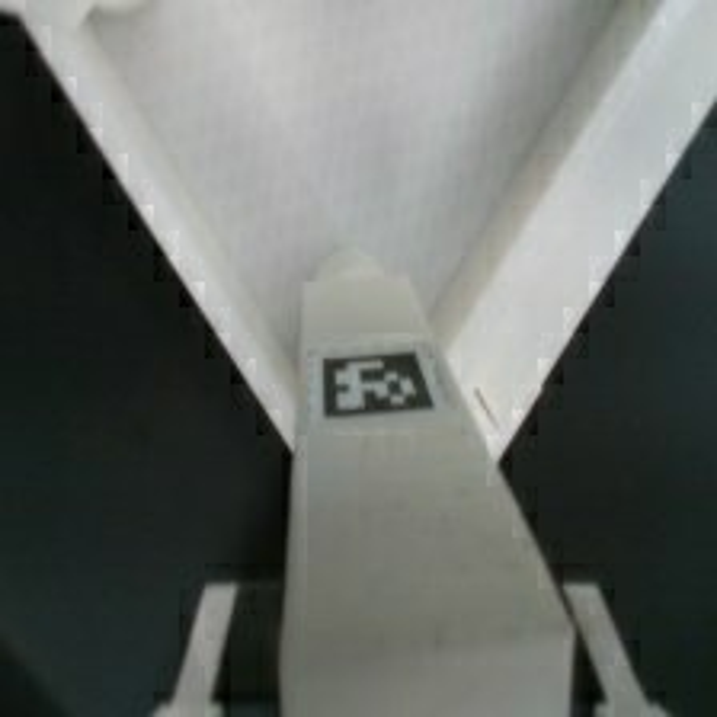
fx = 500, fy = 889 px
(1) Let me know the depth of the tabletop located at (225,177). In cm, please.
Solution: 17 cm.
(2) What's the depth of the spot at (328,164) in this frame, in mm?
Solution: 170 mm.
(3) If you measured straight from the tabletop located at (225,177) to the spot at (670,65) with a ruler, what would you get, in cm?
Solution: 14 cm.
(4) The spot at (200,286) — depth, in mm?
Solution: 143 mm.
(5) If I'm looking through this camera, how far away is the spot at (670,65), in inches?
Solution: 6 in.
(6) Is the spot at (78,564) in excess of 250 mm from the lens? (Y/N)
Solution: N.
